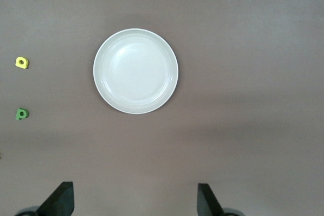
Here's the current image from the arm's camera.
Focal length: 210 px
Input: Is the beige plate at (136, 71) located at the right of the gripper, in this picture? Write 1 for yes and 0 for no.
Output: 0
Input: How far does the TCP still need to travel forward to reach the level of the beige plate at (136, 71)?
Output: roughly 364 millimetres
Input: Determine, in the wrist camera frame, whether the TCP must shift up or down to point straight at the beige plate at (136, 71).
Output: up
